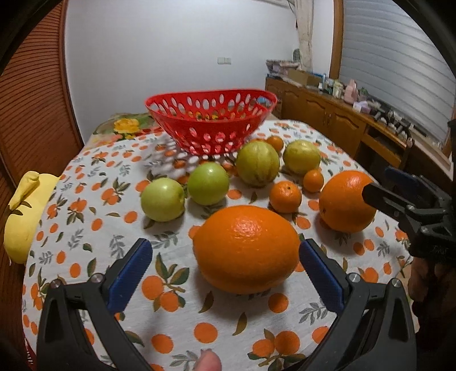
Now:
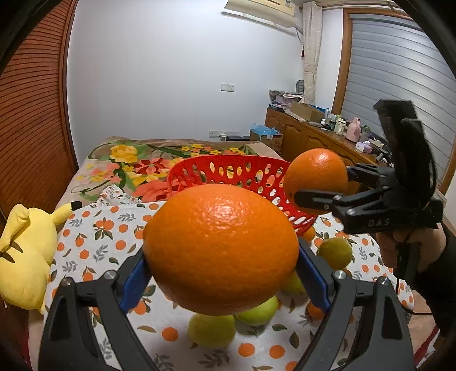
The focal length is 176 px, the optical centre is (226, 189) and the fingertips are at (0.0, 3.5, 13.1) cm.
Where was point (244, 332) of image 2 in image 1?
[199, 216]
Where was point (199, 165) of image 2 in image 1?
[177, 98]
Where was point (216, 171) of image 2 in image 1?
[193, 104]
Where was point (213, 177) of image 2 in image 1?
[191, 109]
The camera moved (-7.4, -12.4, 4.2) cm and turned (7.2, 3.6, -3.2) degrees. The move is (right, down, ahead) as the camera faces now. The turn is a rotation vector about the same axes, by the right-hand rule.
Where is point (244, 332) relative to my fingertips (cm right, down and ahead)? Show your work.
Same point in image 1: (199, 216)
Lens distortion: too large to triangulate
Depth ≈ 16.7 cm
Right of the camera ≈ 2.3 cm
Down from the camera ≈ 18.0 cm
From the fingertips = (right, down, depth) − fingertips = (2.3, 18.0, 16.7) − (0.0, 3.5, 13.1) = (2.3, 14.5, 3.6) cm
Between the fingers? no
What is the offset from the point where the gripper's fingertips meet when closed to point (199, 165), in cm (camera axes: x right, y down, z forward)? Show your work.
Same point in image 1: (177, 98)
Lens distortion: too large to triangulate
Depth ≈ 33.3 cm
Right of the camera ≈ -5.3 cm
Down from the camera ≈ -4.7 cm
From the fingertips = (right, down, depth) − fingertips = (-5.3, -4.7, 33.3) − (0.0, 3.5, 13.1) = (-5.3, -8.2, 20.2) cm
Between the fingers? no
